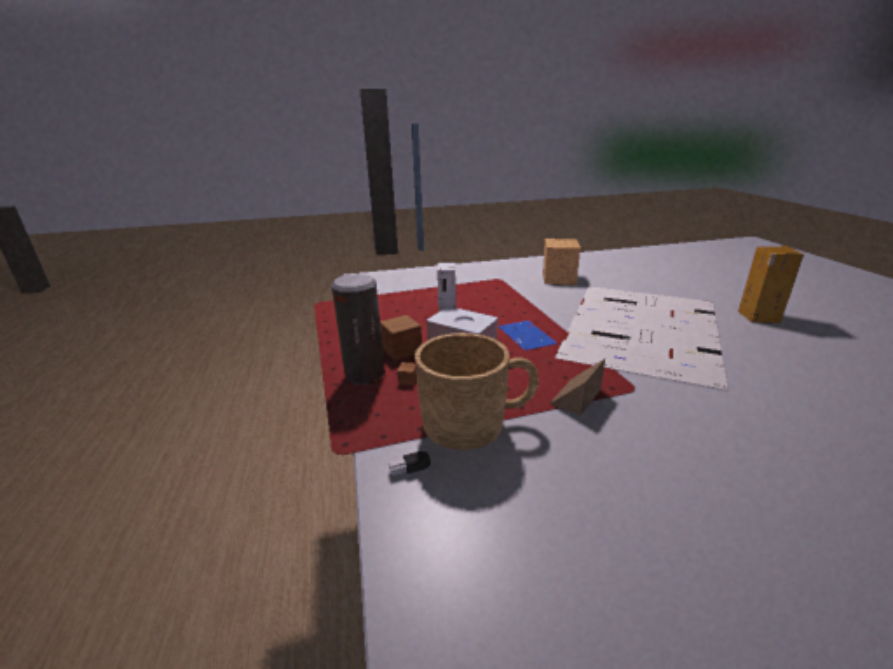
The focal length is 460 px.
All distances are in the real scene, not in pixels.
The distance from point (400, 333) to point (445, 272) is 12.9cm.
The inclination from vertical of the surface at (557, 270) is 0°.
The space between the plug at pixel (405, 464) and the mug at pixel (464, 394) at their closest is 2.2cm.
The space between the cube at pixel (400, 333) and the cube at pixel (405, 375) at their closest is 4.1cm.
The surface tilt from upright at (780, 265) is 0°.
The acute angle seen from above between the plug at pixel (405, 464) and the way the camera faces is 70°.
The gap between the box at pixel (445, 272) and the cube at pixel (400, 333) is 6.5cm.
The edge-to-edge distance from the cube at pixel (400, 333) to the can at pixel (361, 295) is 2.5cm.
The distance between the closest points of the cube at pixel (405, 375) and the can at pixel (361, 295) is 2.3cm.
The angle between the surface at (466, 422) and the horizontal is 87°.
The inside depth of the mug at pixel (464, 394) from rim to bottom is 8.6cm.
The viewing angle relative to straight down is 63°.
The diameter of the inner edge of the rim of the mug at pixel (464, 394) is 8.7cm.
